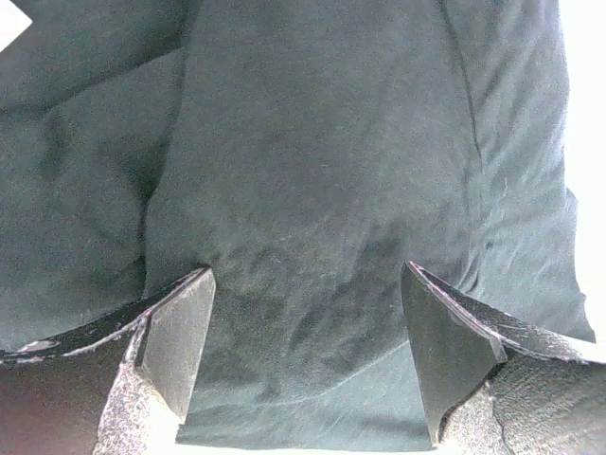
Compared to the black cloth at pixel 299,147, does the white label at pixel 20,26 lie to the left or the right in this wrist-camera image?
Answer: left
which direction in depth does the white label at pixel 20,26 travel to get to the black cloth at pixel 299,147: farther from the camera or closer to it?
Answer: farther
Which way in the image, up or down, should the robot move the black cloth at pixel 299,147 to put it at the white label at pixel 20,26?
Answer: up
